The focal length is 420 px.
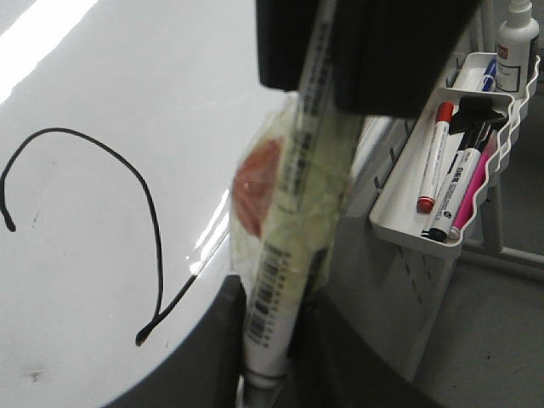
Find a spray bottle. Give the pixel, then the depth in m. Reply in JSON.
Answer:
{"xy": [517, 38], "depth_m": 0.469}

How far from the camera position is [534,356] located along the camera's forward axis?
35.02 inches

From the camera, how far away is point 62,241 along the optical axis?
0.653 ft

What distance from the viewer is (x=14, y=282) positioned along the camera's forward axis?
7.43 inches

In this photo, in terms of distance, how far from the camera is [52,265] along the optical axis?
0.195m

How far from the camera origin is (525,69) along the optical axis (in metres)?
0.491

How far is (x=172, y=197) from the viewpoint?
0.220 m

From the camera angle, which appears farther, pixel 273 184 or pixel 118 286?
pixel 118 286

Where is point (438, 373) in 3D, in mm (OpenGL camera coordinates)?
(365, -411, -933)

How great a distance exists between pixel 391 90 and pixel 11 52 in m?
0.223

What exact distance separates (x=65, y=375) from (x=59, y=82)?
143mm

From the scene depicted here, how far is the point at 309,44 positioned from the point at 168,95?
183 millimetres

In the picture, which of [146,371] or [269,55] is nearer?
[269,55]

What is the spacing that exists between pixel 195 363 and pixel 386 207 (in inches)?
14.52

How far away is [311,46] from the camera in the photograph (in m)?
0.067

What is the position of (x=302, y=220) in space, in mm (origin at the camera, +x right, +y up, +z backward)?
(6, -6, -78)

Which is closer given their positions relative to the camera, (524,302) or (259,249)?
(259,249)

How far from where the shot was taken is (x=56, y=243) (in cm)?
19.8
